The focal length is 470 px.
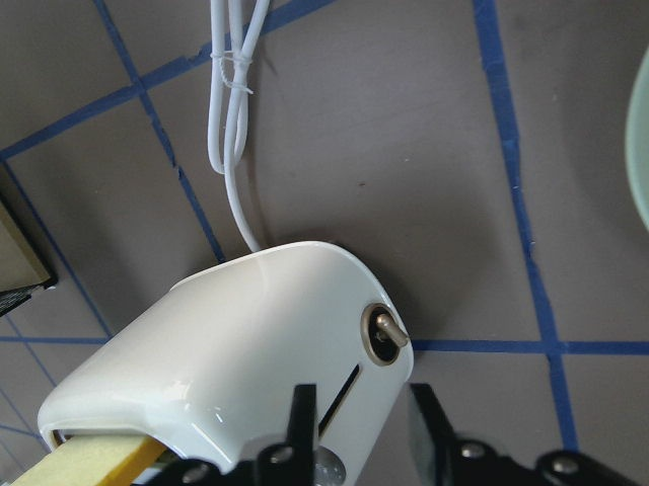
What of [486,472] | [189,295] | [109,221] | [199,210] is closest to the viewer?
[486,472]

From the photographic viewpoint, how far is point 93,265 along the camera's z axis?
506mm

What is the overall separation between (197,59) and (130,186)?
14.9 cm

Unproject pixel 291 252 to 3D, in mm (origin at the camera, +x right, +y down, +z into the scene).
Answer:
(-24, 7, 321)

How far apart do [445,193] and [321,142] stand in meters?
0.08

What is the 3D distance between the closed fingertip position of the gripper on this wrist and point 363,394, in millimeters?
117

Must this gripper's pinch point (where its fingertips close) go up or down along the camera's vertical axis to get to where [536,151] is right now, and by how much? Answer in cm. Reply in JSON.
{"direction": "up", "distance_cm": 10.5}

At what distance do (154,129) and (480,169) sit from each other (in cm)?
24.4

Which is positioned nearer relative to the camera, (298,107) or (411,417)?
(411,417)

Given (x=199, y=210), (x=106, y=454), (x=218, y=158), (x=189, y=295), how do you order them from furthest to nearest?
1. (x=199, y=210)
2. (x=189, y=295)
3. (x=218, y=158)
4. (x=106, y=454)

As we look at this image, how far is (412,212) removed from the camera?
29.5cm

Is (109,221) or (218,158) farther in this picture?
(109,221)

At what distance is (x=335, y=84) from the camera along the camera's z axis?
10.94 inches

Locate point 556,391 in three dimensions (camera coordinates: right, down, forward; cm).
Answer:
(15.2, 9.8, 31.1)

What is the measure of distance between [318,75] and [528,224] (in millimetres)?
149

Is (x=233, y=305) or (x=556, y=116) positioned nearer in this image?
(x=556, y=116)

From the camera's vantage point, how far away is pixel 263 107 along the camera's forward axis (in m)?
0.31

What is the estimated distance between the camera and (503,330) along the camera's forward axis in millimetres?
307

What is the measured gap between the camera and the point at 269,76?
296mm

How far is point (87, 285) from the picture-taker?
0.53 metres

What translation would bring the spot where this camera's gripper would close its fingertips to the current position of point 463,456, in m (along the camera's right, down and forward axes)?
(0.020, -0.008, -0.050)

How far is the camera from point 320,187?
31.8 centimetres

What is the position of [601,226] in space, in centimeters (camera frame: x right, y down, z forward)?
(14.5, -0.9, 24.8)

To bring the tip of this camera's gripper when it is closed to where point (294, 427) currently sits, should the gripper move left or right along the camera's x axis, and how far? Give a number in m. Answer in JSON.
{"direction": "left", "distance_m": 0.020}

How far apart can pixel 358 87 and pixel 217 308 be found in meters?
0.16

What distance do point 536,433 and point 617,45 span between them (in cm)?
26.0

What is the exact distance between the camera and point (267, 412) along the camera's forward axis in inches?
8.82
